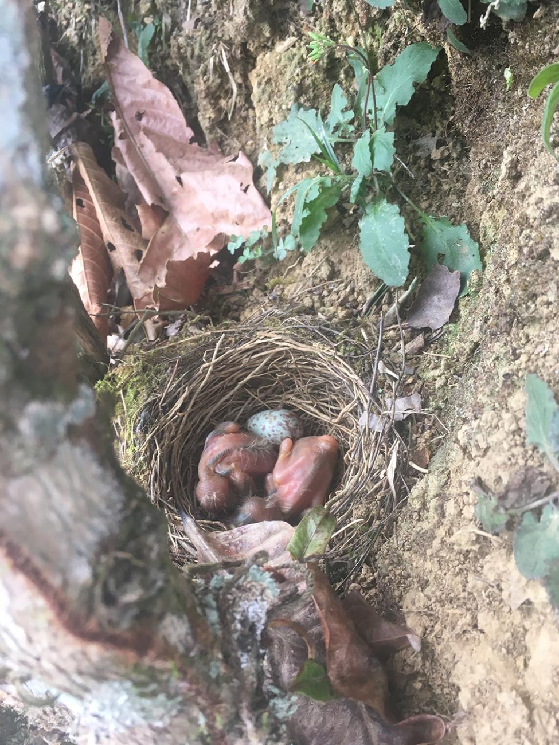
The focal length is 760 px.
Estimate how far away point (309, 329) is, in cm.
35.7
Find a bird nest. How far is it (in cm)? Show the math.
Location: (273, 385)
Endpoints: (152, 392), (400, 450)
Size in the image = √((400 - 152)² + (450 - 392)²) = 255 px
True size ≈ 12.2 cm
Distance from the camera = focal length · true size / size in the image = 760 · 12.2 / 255 = 36.4 cm
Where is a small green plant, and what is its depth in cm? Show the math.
Location: (364, 168)
Endpoints: (322, 34), (400, 285)
Size in the image = √((400 - 322)² + (285 - 34)²) = 263 px
True size ≈ 11.2 cm
Distance from the camera = focal length · true size / size in the image = 760 · 11.2 / 263 = 32.4 cm
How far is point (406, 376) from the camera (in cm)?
32.3
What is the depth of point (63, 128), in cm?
42.1
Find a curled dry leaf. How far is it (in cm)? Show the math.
Location: (176, 161)
Endpoints: (98, 22), (228, 235)
Size in the image = √((228 - 98)² + (235 - 22)²) = 250 px
True size ≈ 12.9 cm
Distance from the camera = focal length · true size / size in the image = 760 · 12.9 / 250 = 39.2 cm
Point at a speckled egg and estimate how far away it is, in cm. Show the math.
Location: (275, 424)
Endpoints: (246, 423), (302, 427)
Size in the image = √((302 - 246)² + (427 - 423)²) = 56 px
True size ≈ 2.7 cm
Distance from the camera = focal length · true size / size in the image = 760 · 2.7 / 56 = 36.6 cm
